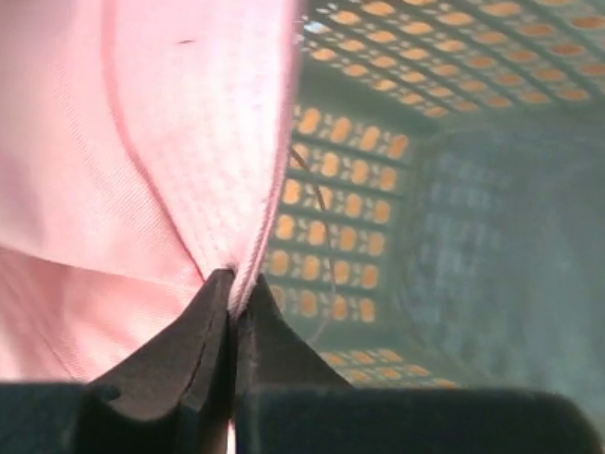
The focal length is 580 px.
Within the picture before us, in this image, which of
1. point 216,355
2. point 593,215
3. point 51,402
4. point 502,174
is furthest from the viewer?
point 502,174

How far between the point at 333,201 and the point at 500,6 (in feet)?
0.569

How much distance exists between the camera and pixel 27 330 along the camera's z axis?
0.556ft

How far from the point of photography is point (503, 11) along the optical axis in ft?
0.745

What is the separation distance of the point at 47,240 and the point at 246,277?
0.069 meters

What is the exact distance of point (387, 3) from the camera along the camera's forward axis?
243 millimetres

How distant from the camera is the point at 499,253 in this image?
1.136ft

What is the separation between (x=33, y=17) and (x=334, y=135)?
230 millimetres

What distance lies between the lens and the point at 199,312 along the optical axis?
112 mm

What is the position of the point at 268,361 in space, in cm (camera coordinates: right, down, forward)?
(-0.5, 2.0, 8.8)

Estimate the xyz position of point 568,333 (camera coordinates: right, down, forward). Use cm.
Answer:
(13.7, 5.5, 31.0)

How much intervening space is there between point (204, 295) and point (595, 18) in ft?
0.594

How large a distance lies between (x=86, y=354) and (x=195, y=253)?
0.167 feet

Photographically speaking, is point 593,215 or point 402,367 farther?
point 402,367

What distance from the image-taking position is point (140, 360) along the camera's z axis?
3.46 inches

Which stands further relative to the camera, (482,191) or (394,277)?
(394,277)

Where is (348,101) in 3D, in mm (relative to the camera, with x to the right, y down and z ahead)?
(27, -77, 355)

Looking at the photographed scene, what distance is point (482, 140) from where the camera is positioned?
0.359 meters

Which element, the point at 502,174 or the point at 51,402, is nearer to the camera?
the point at 51,402

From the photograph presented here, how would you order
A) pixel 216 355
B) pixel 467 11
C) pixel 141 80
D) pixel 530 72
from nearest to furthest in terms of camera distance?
pixel 216 355 < pixel 141 80 < pixel 467 11 < pixel 530 72

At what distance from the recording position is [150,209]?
0.151m

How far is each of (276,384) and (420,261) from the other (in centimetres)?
32.3

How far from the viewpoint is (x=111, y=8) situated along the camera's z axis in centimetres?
15.2
